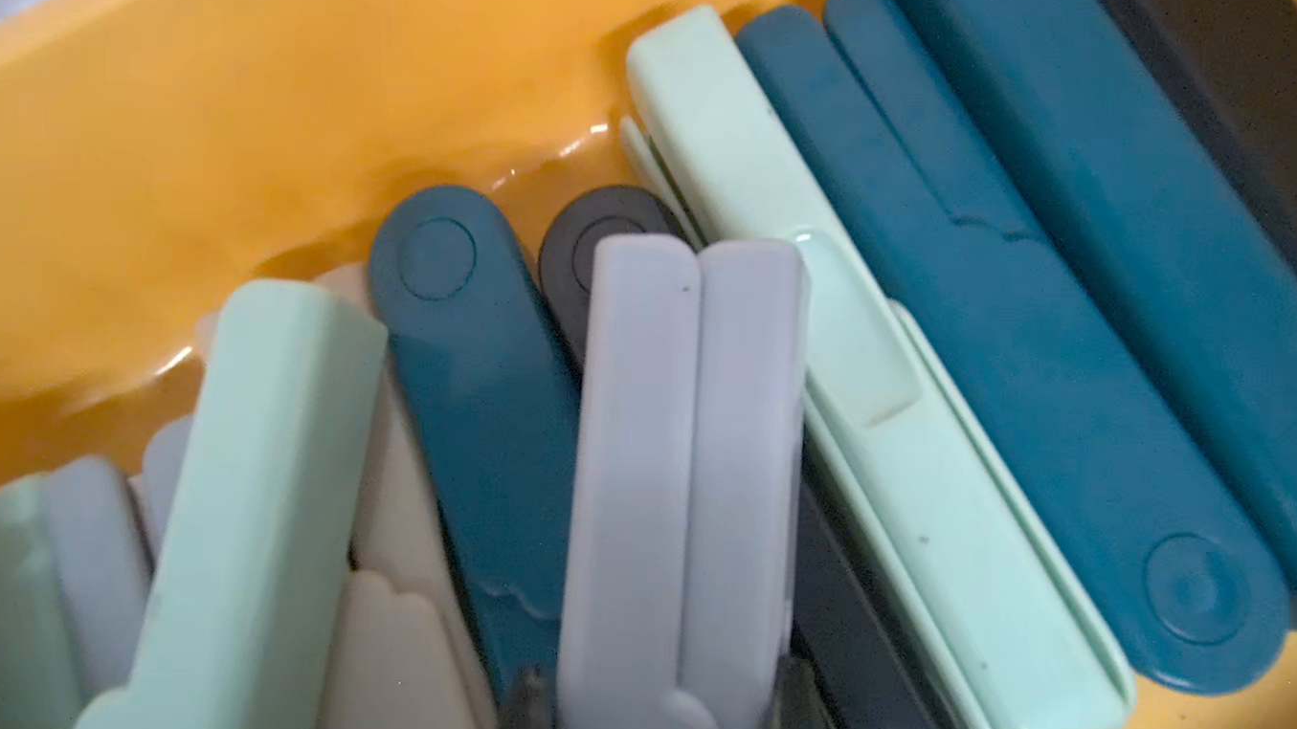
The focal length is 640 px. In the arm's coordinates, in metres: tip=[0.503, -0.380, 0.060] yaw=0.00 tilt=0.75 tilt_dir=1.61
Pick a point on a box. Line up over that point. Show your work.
Box: pixel (311, 39)
Spot straight below the gripper: (621, 700)
Error right in the picture: about -0.053 m
Error up in the picture: about 0.099 m
Picture right, in the arm's axes = (cos(yaw), sin(yaw)) = (cos(0.00), sin(0.00)) = (1.000, 0.000)
Picture up, in the arm's axes = (-sin(yaw), cos(yaw)) = (0.000, 1.000)
Move = error right * picture right + error up * picture up = -0.053 * (1.000, 0.000) + 0.099 * (0.000, 1.000) = (-0.053, 0.099) m
New position = tip + move = (0.503, -0.380) + (-0.053, 0.099) = (0.450, -0.281) m
Length of the move = sqrt((-0.053)^2 + 0.099^2) = 0.112 m
Lined up to begin with (within 0.02 m)? 0.112 >= 0.02, so no
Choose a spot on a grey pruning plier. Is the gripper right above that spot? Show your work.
Grey pruning plier: pixel (682, 436)
Spot straight below the gripper: (621, 700)
Error right in the picture: about 0.009 m
Error up in the picture: about 0.033 m
Picture right, in the arm's axes = (cos(yaw), sin(yaw)) = (cos(0.00), sin(0.00)) = (1.000, 0.000)
Picture up, in the arm's axes = (-sin(yaw), cos(yaw)) = (0.000, 1.000)
Move = error right * picture right + error up * picture up = 0.009 * (1.000, 0.000) + 0.033 * (0.000, 1.000) = (0.009, 0.033) m
New position = tip + move = (0.503, -0.380) + (0.009, 0.033) = (0.512, -0.347) m
Length of the move = sqrt(0.009^2 + 0.033^2) = 0.034 m
Lined up (within 0.02 m)? 0.034 >= 0.02, so no
